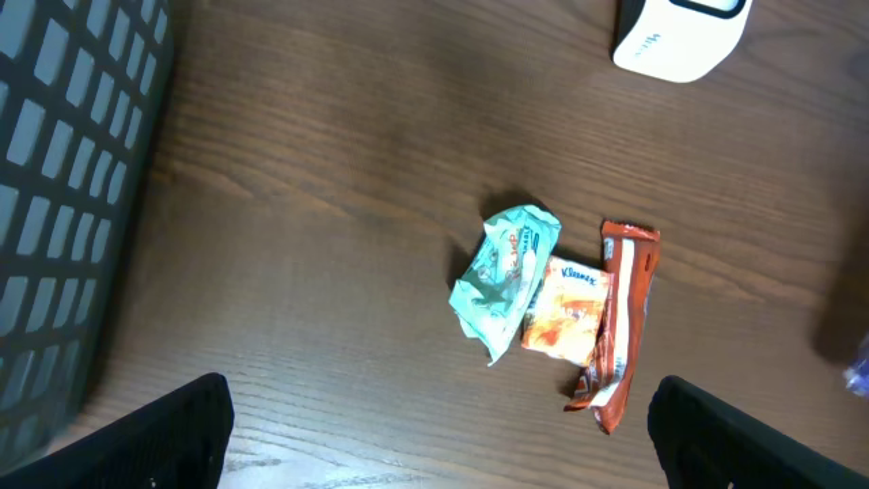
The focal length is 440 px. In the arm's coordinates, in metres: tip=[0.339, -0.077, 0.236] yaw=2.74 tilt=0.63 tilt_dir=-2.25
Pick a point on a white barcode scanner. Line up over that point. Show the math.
White barcode scanner: at (676, 34)
Going straight down, the gripper lands at: (371, 337)
Error right in the picture ≈ 0.225 m
Error up in the picture ≈ 0.238 m
Picture right, in the arm's axes = (cos(yaw), sin(yaw)) = (cos(2.74), sin(2.74)) = (-0.920, 0.391)
Picture up, in the arm's axes = (-sin(yaw), cos(yaw)) = (-0.391, -0.920)
Move = error right × picture right + error up × picture up = 0.225 × (-0.920, 0.391) + 0.238 × (-0.391, -0.920) = (-0.300, -0.131) m
Target = tip + move = (0.339, -0.077) + (-0.300, -0.131) = (0.039, -0.208) m
Length of the move = √((-0.300)² + (-0.131)²) = 0.327 m
Lined up before moving (within 0.02 m)? 0.327 ≥ 0.02, so no
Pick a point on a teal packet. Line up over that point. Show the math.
Teal packet: at (496, 287)
Going straight down, the gripper lands at: (371, 337)
Error right in the picture ≈ 0.085 m
Error up in the picture ≈ 0.037 m
Picture right, in the arm's axes = (cos(yaw), sin(yaw)) = (cos(2.74), sin(2.74)) = (-0.920, 0.391)
Picture up, in the arm's axes = (-sin(yaw), cos(yaw)) = (-0.391, -0.920)
Move = error right × picture right + error up × picture up = 0.085 × (-0.920, 0.391) + 0.037 × (-0.391, -0.920) = (-0.093, -0.001) m
Target = tip + move = (0.339, -0.077) + (-0.093, -0.001) = (0.246, -0.078) m
Length of the move = √((-0.093)² + (-0.001)²) = 0.093 m
Lined up before moving (within 0.02 m)? 0.093 ≥ 0.02, so no
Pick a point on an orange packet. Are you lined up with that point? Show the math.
Orange packet: at (632, 243)
Going straight down, the gripper lands at: (371, 337)
Error right in the picture ≈ 0.204 m
Error up in the picture ≈ 0.076 m
Picture right, in the arm's axes = (cos(yaw), sin(yaw)) = (cos(2.74), sin(2.74)) = (-0.920, 0.391)
Picture up, in the arm's axes = (-sin(yaw), cos(yaw)) = (-0.391, -0.920)
Move = error right × picture right + error up × picture up = 0.204 × (-0.920, 0.391) + 0.076 × (-0.391, -0.920) = (-0.217, 0.010) m
Target = tip + move = (0.339, -0.077) + (-0.217, 0.010) = (0.122, -0.067) m
Length of the move = √((-0.217)² + 0.010²) = 0.217 m
Lined up (within 0.02 m)? 0.217 ≥ 0.02, so no
